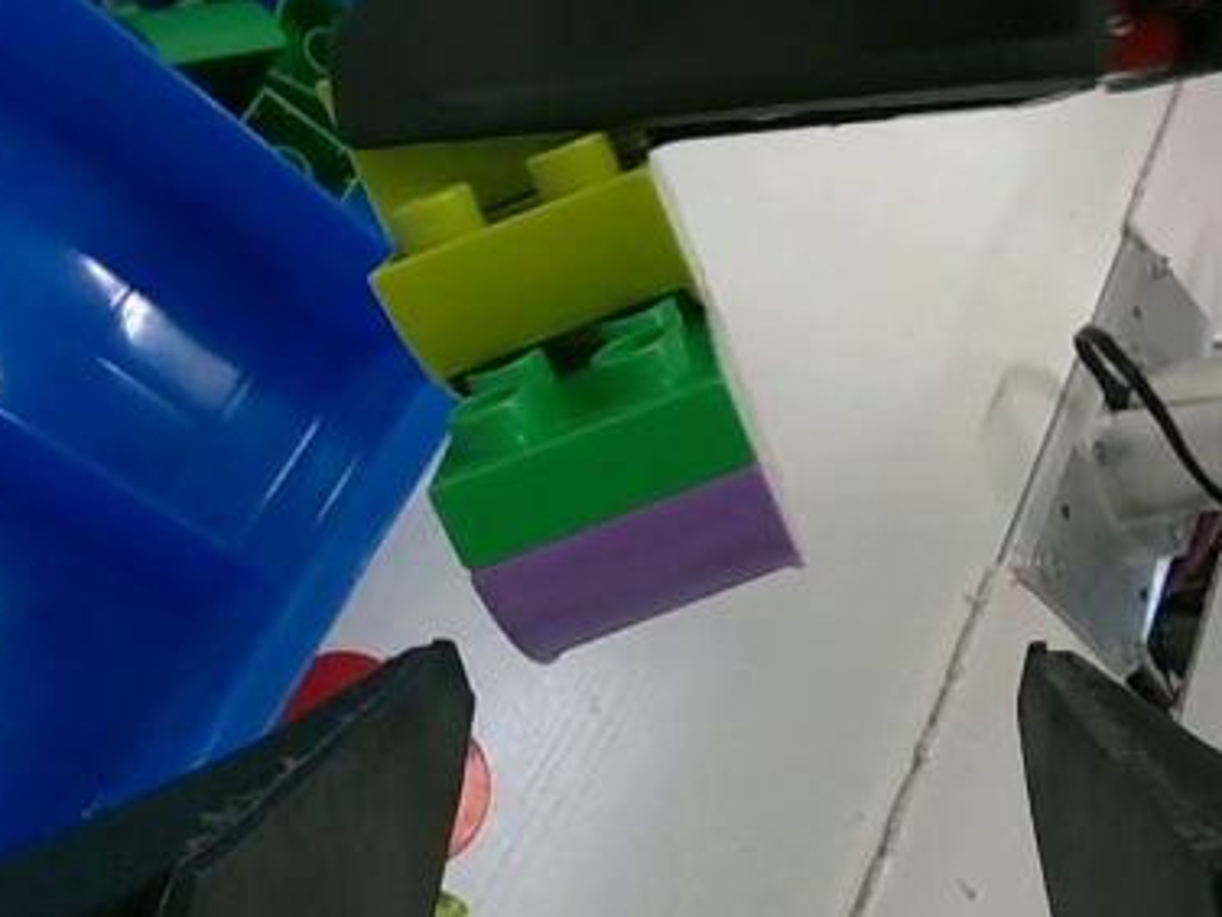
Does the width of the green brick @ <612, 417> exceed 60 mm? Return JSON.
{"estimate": false}

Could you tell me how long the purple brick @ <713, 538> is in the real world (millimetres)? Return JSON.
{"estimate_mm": 31}

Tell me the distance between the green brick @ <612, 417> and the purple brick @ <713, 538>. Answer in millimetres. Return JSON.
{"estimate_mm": 17}

